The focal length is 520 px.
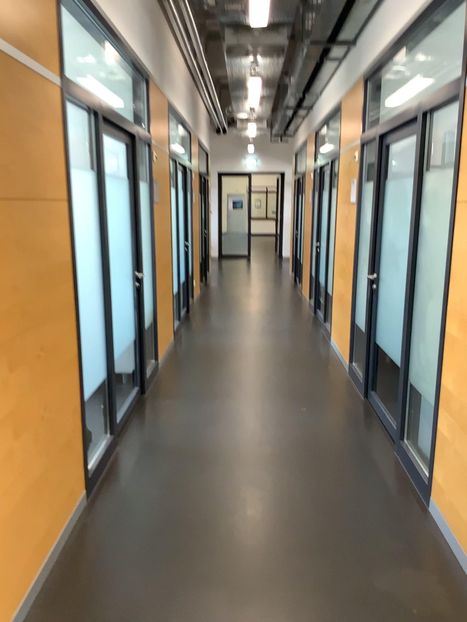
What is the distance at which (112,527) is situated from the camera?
252cm

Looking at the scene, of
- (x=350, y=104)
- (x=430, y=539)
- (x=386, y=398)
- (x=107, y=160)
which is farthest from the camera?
(x=350, y=104)

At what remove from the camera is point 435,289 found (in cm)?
282

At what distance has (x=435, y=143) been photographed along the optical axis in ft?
9.32

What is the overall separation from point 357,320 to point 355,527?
2.37m

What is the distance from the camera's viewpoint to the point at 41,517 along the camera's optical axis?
84.4 inches

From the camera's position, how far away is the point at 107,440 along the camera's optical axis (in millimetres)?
3312

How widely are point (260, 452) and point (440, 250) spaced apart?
1.63 m

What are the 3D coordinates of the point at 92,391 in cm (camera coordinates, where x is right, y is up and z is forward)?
(-107, -66, 394)

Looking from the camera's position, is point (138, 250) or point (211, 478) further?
point (138, 250)

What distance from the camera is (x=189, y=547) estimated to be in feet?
7.81

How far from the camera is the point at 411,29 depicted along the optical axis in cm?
308

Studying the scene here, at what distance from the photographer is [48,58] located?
219 centimetres

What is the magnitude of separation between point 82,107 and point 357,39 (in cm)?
288

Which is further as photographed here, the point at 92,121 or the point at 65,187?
the point at 92,121

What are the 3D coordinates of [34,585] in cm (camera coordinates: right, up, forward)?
(-80, -114, 208)

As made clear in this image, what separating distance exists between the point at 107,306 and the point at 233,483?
1.48 m

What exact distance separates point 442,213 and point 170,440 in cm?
219

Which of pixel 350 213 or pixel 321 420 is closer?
pixel 321 420

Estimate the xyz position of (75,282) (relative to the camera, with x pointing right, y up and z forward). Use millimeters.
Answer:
(-788, 112, 2590)

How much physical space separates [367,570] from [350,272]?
119 inches

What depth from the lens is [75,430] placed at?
258 centimetres

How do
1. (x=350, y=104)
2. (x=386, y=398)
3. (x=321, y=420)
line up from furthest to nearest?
(x=350, y=104) > (x=386, y=398) > (x=321, y=420)
